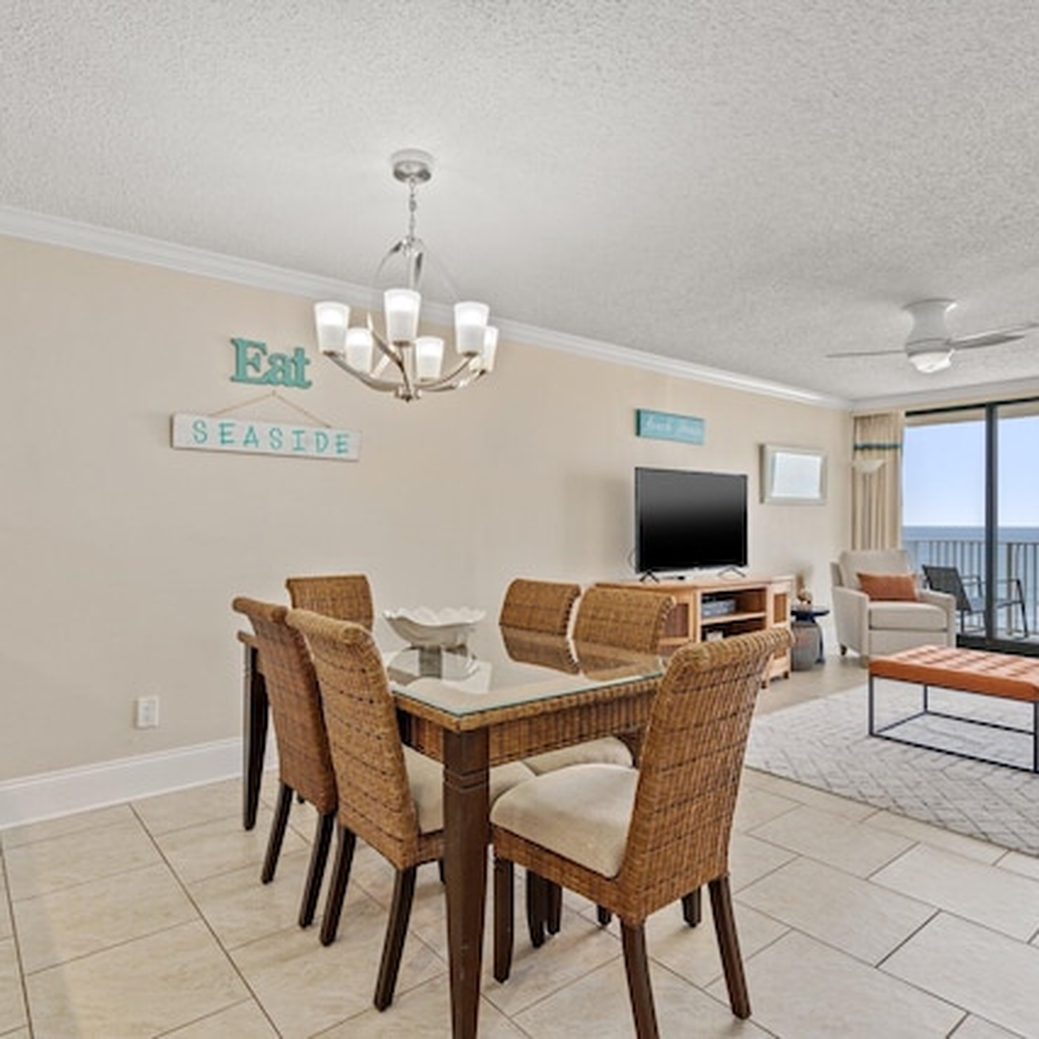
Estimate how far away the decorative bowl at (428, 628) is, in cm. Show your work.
Edges: (383, 616), (484, 617)
Physical size ≈ 35.3 cm
Size in the image = √((484 - 383)² + (617 - 616)²) = 101 px
Focal length ≈ 700 px
Distance = focal length · physical size / size in the image = 700 · 35.3 / 101 = 244.7 cm
